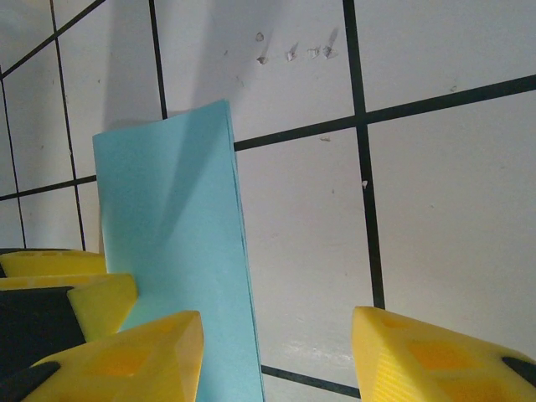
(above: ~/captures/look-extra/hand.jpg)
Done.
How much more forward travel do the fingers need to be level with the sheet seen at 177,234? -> 0.078 metres.
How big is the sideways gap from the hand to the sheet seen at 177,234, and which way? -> 0.049 metres to the left.
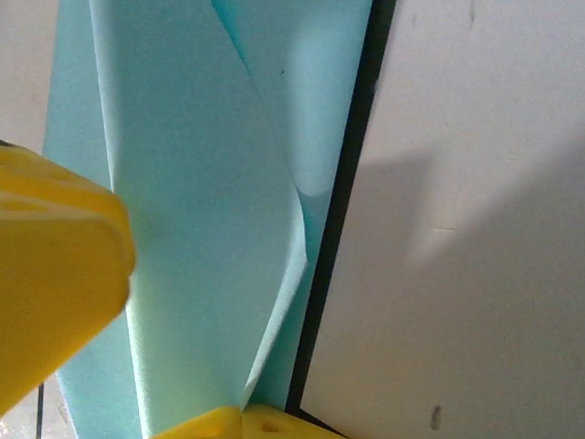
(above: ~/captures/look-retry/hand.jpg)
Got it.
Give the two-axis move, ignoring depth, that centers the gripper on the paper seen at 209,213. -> 0.006 metres to the left; 0.041 metres up.
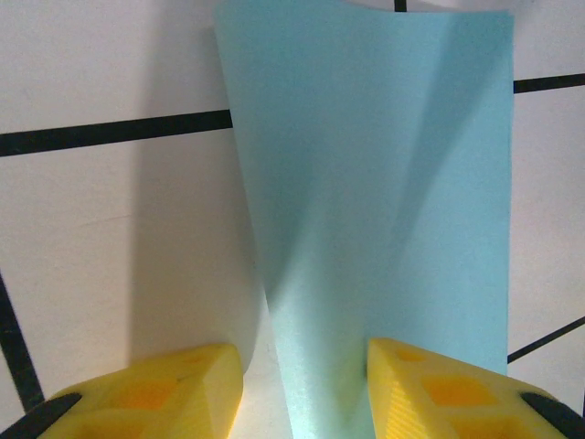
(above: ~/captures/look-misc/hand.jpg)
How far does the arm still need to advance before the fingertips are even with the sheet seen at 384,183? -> 0.024 metres.
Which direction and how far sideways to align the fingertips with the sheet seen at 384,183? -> 0.024 metres to the right.
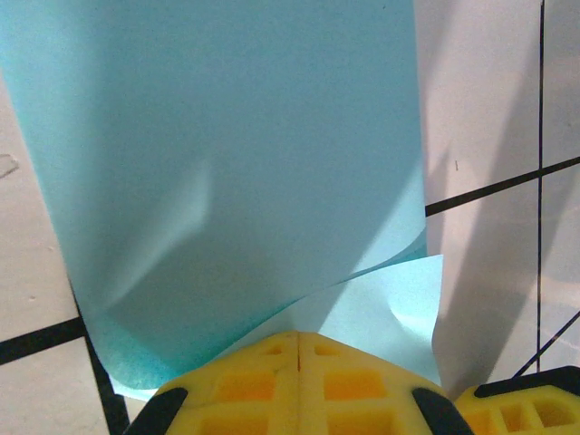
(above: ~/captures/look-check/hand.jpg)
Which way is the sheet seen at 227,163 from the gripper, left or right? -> Left.
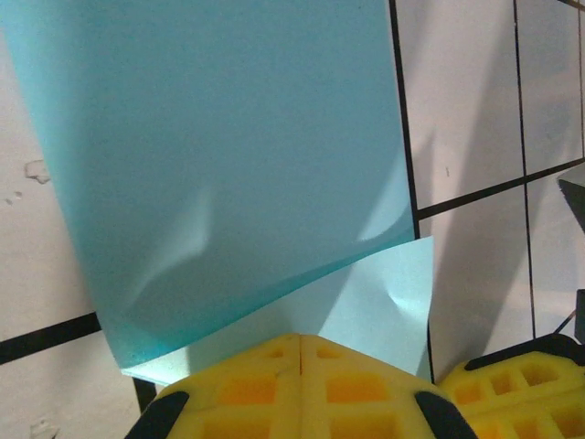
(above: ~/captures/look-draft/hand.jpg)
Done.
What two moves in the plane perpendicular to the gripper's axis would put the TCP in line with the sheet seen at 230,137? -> 0.016 metres to the left; 0.052 metres up.
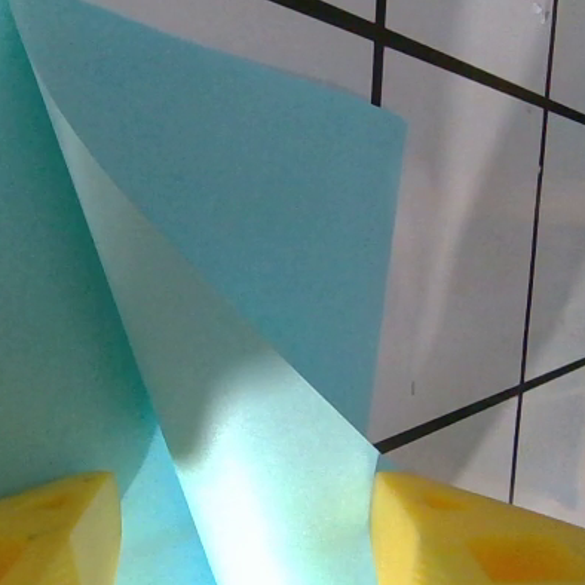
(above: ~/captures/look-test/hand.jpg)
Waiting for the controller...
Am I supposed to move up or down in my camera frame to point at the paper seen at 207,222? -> Up.
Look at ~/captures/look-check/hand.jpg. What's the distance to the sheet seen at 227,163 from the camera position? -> 0.080 metres.
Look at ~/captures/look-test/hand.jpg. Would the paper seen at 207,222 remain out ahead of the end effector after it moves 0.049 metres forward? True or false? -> False.
